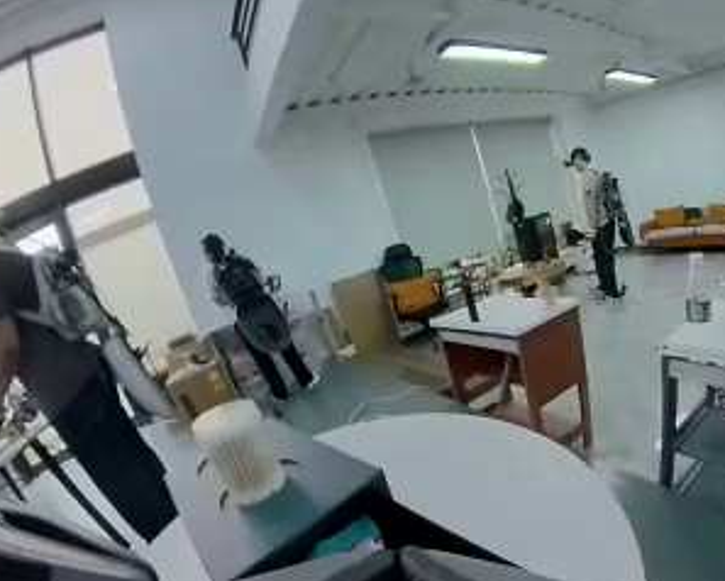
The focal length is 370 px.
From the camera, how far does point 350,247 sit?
176.87 inches

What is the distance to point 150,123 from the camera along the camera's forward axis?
379.9 cm

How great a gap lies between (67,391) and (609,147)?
7885 millimetres

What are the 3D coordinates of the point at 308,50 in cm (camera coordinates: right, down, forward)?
(-40.5, -175.1, 257.4)

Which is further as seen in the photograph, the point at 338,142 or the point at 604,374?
the point at 338,142

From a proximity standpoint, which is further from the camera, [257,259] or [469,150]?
[469,150]

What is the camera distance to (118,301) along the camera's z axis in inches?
151.87

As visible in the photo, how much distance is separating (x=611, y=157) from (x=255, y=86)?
602.8 cm

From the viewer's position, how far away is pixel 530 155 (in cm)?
577.3

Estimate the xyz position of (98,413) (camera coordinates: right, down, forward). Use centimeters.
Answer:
(-100.5, 41.6, 120.2)

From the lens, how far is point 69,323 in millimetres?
1155

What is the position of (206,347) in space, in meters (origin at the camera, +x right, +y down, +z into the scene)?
(-1.488, 0.504, 3.390)

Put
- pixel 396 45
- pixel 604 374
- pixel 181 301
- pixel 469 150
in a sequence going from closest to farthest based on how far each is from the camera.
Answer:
1. pixel 604 374
2. pixel 396 45
3. pixel 181 301
4. pixel 469 150

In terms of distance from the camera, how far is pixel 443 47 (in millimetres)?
2934

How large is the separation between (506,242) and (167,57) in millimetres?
5129

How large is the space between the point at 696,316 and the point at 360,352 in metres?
3.670

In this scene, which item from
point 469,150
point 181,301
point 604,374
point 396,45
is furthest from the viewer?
point 469,150

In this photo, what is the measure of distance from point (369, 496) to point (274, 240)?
4.119 metres

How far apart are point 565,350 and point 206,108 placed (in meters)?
4.302

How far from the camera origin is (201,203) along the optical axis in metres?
3.965

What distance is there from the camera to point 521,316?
1488 mm

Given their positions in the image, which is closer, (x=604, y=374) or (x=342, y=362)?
(x=604, y=374)

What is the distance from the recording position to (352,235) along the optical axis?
451.3 cm
